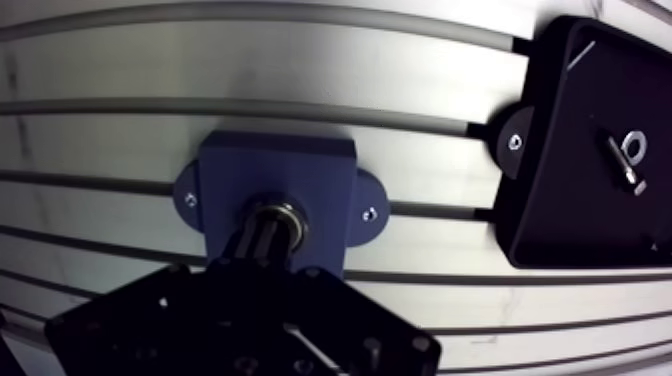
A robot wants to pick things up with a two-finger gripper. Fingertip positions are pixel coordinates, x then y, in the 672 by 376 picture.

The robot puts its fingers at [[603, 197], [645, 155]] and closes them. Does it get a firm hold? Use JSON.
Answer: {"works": true}

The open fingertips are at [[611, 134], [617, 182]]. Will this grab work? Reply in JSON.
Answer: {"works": false, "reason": "too_narrow"}

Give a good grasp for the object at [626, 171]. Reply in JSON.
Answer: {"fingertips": [[597, 179], [631, 139]]}

